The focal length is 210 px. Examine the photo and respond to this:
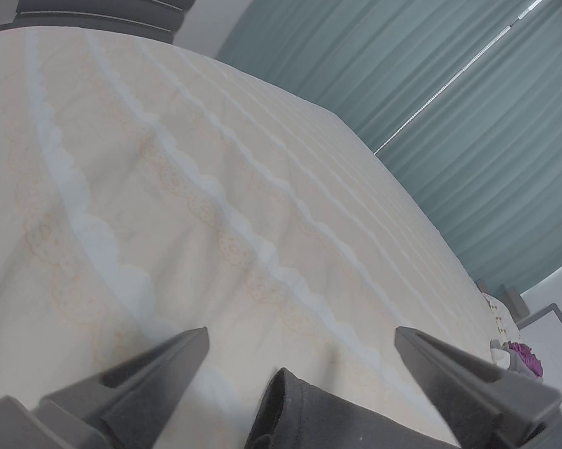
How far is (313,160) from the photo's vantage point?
1.059 ft

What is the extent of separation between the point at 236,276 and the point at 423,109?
156.7cm

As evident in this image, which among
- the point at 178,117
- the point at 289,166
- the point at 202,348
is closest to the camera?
the point at 202,348

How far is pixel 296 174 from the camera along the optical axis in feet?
0.81

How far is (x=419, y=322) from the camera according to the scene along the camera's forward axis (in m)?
0.21

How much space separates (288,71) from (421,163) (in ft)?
3.97

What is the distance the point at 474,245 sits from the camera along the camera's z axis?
3.896 ft

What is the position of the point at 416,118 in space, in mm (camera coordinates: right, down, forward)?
(873, -707, 1138)

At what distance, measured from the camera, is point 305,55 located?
1.35m

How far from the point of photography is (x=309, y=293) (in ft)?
0.46

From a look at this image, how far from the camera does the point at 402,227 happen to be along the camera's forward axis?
0.43 meters

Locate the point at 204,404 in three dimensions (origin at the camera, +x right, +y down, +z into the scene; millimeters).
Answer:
(-32, 71, 66)

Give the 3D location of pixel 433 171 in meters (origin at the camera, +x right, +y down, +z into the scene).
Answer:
(1.013, -0.363, 1.188)

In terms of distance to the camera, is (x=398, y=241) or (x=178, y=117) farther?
(x=398, y=241)

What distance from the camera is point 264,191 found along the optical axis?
0.18 metres

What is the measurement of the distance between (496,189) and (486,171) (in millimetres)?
143

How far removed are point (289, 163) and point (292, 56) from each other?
5.515 feet

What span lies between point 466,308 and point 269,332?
2.112 ft

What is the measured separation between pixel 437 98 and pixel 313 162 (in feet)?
4.54

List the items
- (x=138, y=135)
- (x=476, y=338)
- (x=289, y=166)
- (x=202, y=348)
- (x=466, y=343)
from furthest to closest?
(x=476, y=338), (x=466, y=343), (x=289, y=166), (x=138, y=135), (x=202, y=348)

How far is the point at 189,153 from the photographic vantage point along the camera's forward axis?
15.4cm

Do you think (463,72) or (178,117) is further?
(463,72)
